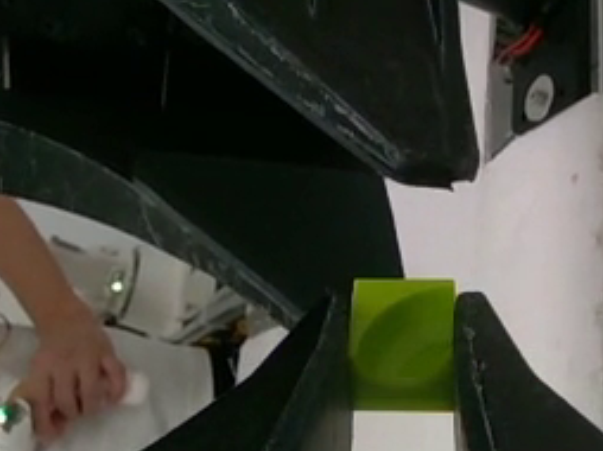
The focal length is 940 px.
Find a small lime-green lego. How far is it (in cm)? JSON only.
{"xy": [400, 316], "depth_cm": 14.6}
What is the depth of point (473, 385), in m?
0.10
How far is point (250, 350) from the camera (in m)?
1.00
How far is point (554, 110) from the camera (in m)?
0.57
